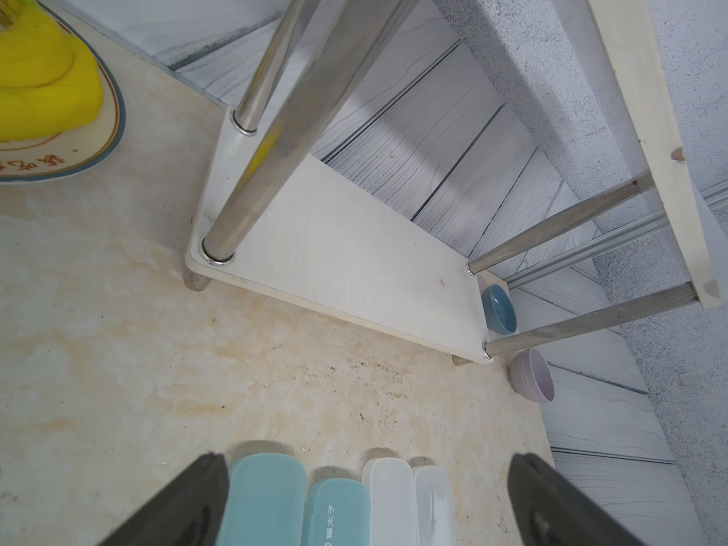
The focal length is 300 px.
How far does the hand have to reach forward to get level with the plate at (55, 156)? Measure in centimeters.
21.4 cm in the pointing direction.
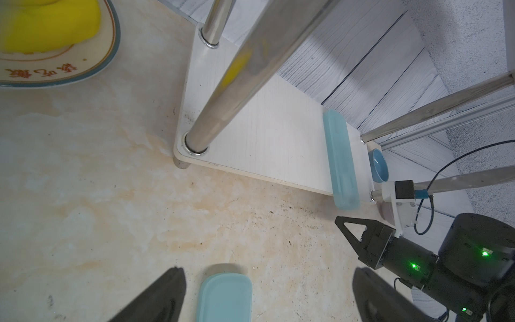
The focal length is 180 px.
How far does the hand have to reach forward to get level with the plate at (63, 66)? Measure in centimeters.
16.0 cm in the pointing direction.
